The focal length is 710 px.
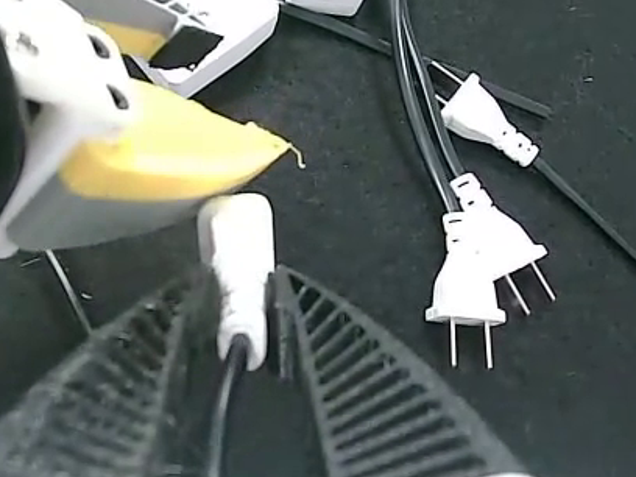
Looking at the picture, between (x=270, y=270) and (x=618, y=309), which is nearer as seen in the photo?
(x=270, y=270)

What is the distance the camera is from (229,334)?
12.7cm

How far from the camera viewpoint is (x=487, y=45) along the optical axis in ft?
0.94

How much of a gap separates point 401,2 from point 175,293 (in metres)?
0.18

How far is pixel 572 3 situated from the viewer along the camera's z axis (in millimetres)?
309

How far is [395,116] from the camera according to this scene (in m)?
0.26

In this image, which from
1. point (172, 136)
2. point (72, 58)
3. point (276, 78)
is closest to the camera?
point (72, 58)

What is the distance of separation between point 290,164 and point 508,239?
0.08 meters

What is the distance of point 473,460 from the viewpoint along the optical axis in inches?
3.47

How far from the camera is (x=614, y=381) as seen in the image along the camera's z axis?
0.817 ft

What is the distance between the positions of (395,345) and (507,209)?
16.6cm

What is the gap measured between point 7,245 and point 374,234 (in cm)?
14.8

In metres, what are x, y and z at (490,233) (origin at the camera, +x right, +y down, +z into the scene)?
(0.059, -0.002, 0.244)

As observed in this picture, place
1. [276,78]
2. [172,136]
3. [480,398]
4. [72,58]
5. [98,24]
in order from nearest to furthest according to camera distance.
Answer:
1. [72,58]
2. [172,136]
3. [98,24]
4. [480,398]
5. [276,78]

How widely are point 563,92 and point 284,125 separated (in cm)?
12.0

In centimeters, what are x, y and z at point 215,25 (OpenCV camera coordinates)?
(-3.4, -7.0, 23.0)

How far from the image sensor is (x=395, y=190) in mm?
252

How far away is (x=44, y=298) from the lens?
20.9 centimetres

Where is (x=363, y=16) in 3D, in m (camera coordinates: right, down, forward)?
(0.018, -0.088, 0.275)

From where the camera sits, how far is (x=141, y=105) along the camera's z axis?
0.379 feet

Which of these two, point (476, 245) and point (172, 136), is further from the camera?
point (476, 245)

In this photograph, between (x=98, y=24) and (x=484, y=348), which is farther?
(x=484, y=348)
